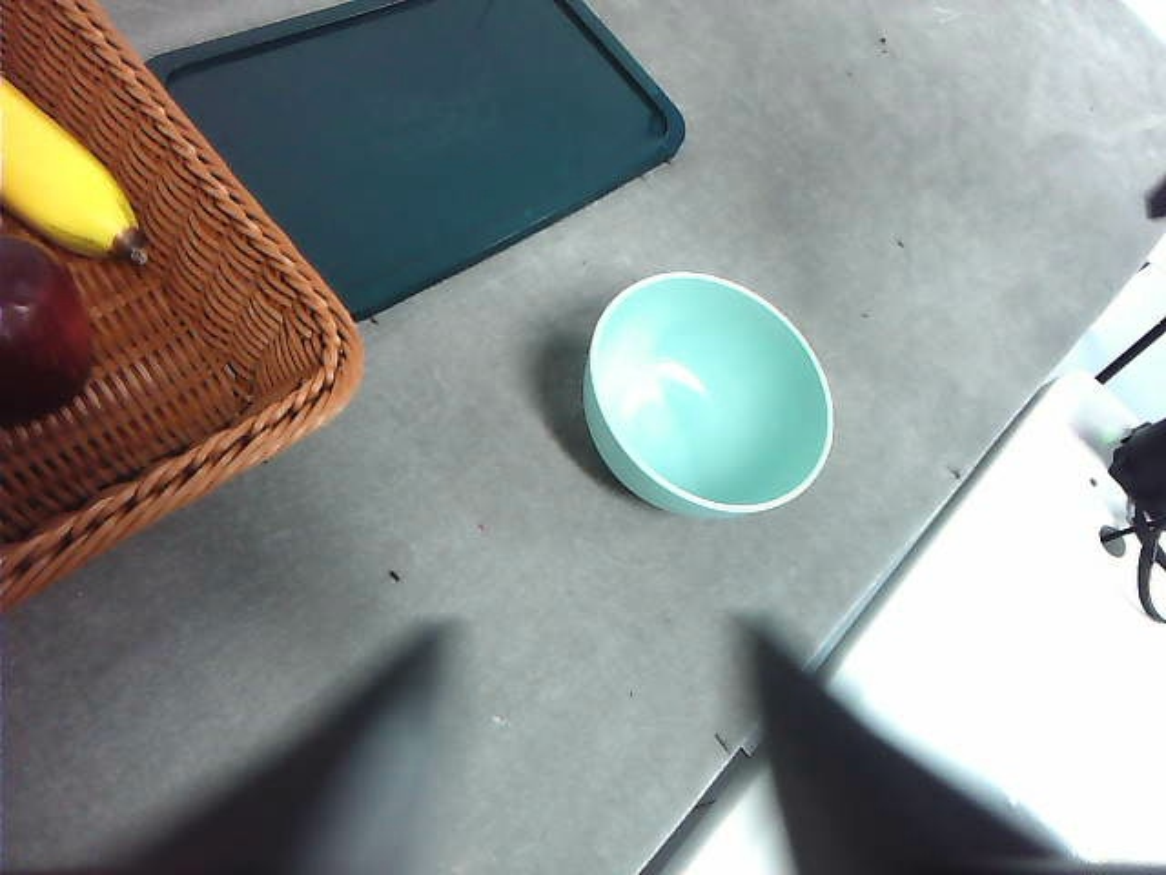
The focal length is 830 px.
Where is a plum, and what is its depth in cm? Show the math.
Location: (37, 329)
Edge pixels: (46, 254), (46, 412)
Apparent size = 412 - 254 = 158 px
Real size ~ 5.6 cm
Distance = focal length * real size / apparent size = 830 * 5.6 / 158 = 29.4 cm
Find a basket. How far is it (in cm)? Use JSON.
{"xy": [203, 365], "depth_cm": 34.2}
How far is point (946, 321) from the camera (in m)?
0.528
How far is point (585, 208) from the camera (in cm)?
46.1
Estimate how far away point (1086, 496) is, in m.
0.501
